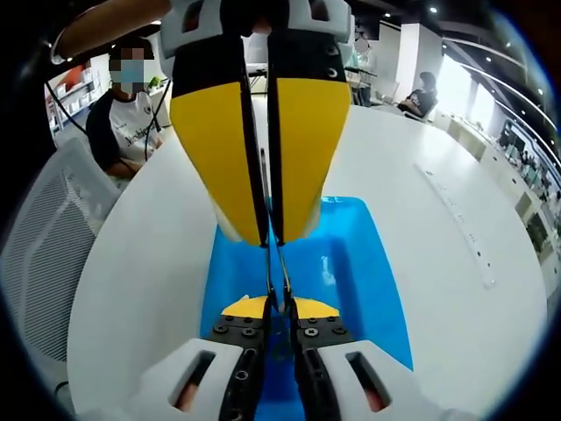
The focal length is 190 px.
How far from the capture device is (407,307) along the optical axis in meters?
0.132

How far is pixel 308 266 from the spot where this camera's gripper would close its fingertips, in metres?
0.046

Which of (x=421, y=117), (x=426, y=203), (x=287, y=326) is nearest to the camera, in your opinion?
(x=287, y=326)

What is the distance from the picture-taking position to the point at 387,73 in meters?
2.364

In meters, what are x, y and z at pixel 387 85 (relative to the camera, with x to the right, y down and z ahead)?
(1.946, -2.368, 2.381)

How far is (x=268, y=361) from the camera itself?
0.106 m

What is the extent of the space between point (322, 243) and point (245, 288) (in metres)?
0.085

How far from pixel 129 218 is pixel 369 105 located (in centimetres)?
286.4

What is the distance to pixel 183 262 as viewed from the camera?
16.4 cm

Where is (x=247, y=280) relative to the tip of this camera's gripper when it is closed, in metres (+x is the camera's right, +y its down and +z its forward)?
(-0.034, -0.004, 0.028)

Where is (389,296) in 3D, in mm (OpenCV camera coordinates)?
(72, 55, 101)

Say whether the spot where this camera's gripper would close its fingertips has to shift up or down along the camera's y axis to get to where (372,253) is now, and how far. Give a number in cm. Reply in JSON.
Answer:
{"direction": "up", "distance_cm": 3.1}

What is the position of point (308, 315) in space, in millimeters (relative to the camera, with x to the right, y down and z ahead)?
(13, 50, 82)

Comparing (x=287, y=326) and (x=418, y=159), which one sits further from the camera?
(x=418, y=159)

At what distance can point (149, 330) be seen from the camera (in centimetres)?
11.1

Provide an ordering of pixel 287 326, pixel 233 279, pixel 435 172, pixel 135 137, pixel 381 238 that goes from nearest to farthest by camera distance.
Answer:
pixel 287 326, pixel 233 279, pixel 381 238, pixel 435 172, pixel 135 137

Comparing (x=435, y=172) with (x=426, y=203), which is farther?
(x=435, y=172)

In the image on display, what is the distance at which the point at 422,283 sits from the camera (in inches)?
5.77

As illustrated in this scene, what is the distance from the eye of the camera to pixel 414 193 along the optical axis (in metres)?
0.247

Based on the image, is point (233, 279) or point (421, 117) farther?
point (421, 117)

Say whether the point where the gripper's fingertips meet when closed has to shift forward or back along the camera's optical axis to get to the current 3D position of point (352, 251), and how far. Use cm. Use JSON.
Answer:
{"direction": "forward", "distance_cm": 3.4}

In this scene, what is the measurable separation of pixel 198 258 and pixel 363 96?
8.956 feet

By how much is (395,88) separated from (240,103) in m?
3.847

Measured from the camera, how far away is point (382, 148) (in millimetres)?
346

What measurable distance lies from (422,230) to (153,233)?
34.5cm

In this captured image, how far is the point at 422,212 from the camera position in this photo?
21.8 cm

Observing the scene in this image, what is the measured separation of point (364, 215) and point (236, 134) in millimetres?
133
